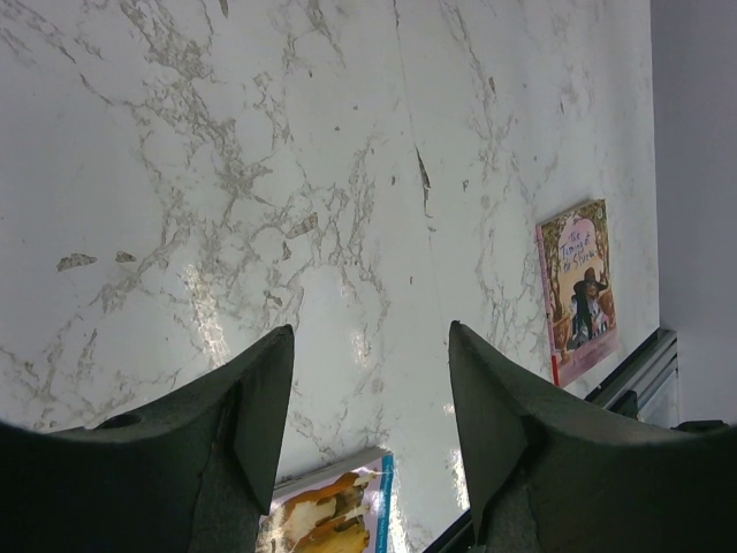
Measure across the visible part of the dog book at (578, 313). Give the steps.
True size ≈ 19.9 cm
Endpoints: (570, 210), (584, 372)
Size in the image = √((584 − 570)² + (372 − 210)²) = 163 px
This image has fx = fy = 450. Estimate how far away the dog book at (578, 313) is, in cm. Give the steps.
Distance from the camera = focal length × true size / size in the image = 450 × 19.9 / 163 = 54.9 cm
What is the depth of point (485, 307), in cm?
42.5
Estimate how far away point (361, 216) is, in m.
0.322
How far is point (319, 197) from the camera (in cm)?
29.8
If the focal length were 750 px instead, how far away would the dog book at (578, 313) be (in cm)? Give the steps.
Distance from the camera = focal length × true size / size in the image = 750 × 19.9 / 163 = 91.6 cm
